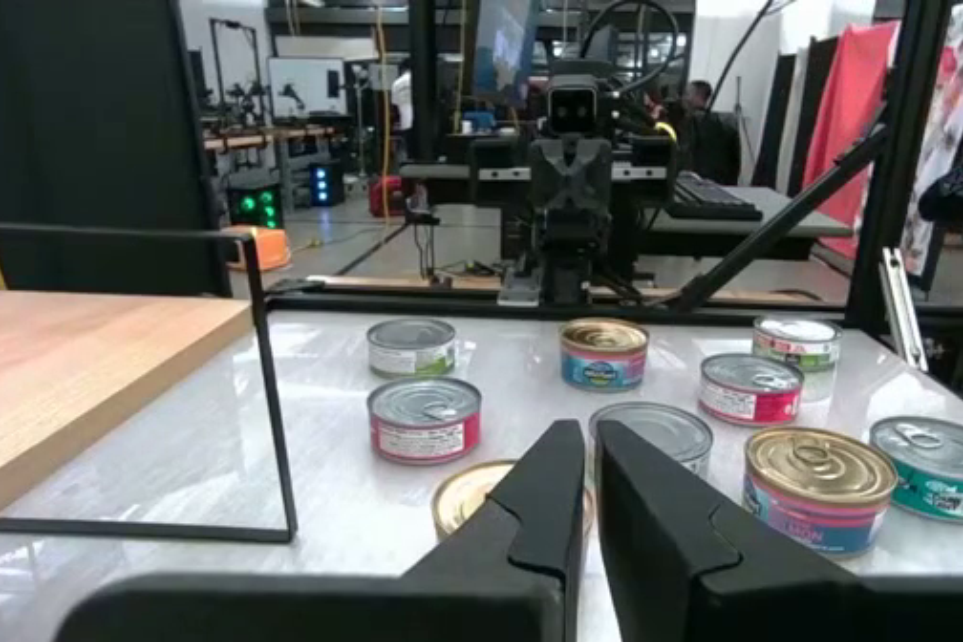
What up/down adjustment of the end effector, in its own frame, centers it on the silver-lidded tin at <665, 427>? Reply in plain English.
You'd move 144 mm down.

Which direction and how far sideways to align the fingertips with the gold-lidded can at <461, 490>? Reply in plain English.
It comes to 47 mm to the left.

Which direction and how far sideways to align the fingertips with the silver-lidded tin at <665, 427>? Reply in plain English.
It comes to 85 mm to the right.

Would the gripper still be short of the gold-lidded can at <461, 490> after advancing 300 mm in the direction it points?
Nope.

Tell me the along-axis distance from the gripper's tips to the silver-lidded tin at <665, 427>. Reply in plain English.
Approximately 295 mm.

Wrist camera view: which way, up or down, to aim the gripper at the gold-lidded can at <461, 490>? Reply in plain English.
Shift down.

